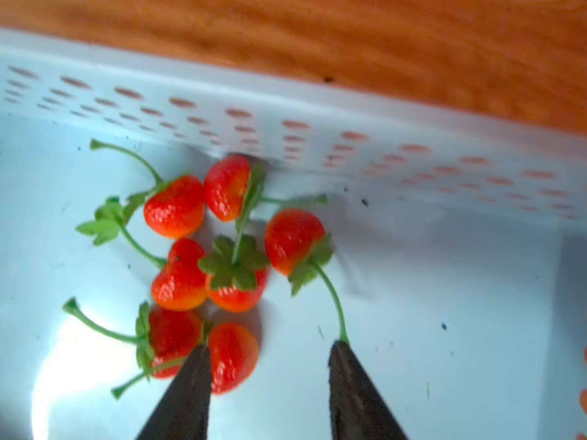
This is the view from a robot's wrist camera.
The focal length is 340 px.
Robot, how far forward along the gripper's pointing direction is the bright red strawberry seen at (233,345) from your fingertips in centimetres?
3.1 centimeters

Depth of the container seen at (545,266) from the viewer in centimetres?
14.1 centimeters

How far left or right of the fingertips is the bright red strawberry seen at (233,345) in centimetres?
Left 1.7 centimeters

